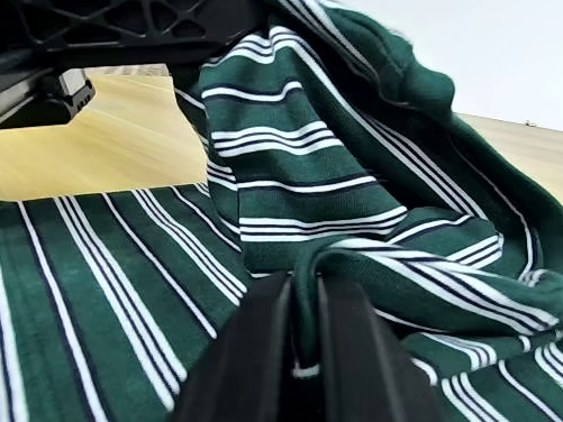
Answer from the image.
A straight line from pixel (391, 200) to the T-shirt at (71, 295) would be 126 mm long.
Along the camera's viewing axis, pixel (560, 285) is 115 mm out.
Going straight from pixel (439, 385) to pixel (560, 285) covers 63 mm.
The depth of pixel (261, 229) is 123 mm.
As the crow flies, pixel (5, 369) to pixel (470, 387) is 142 mm.
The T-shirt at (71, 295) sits 134 mm from the camera.
